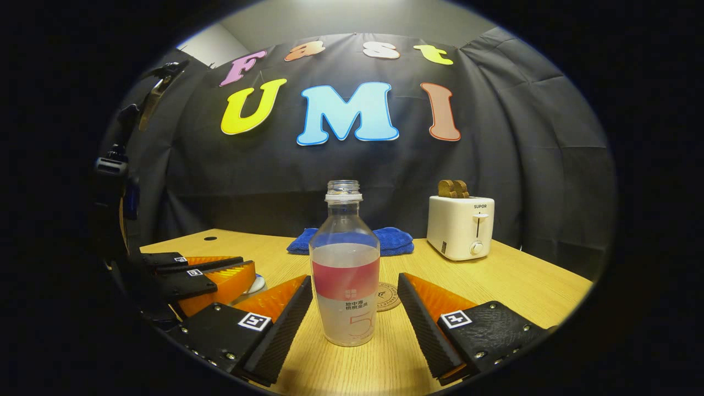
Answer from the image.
- Based on this photo, what's the distance between the coaster @ (x=388, y=297) and the spot at pixel (x=362, y=290), in cm? Tell me briefly.
- 15.1 cm or so.
- Depth estimate for the towel @ (x=393, y=240), please. In cm, please. Tell me briefly.
- About 46.5 cm.
- Camera distance of the coaster @ (x=388, y=297), in cm? Tell me briefly.
- Approximately 23.9 cm.
- Taking 16 cm as the threshold, is the spot at pixel (x=268, y=307) beyond it from the camera? Write 1 for yes and 0 for no.
- 0
- distance camera the spot at pixel (x=343, y=122)
In cm, please. Tell me briefly.
- About 55.5 cm from the camera.
- From where the camera is, is the spot at pixel (x=478, y=275) the more distant one compared to the spot at pixel (x=436, y=261)? Write 1 for yes and 0 for no.
- 0
- Is the spot at pixel (x=362, y=290) further away from the camera than the spot at pixel (x=253, y=210)? Write 1 for yes and 0 for no.
- 0
- camera to the spot at pixel (x=277, y=189) distance pls
In cm, please. Tell me briefly.
- 58.5 cm from the camera.
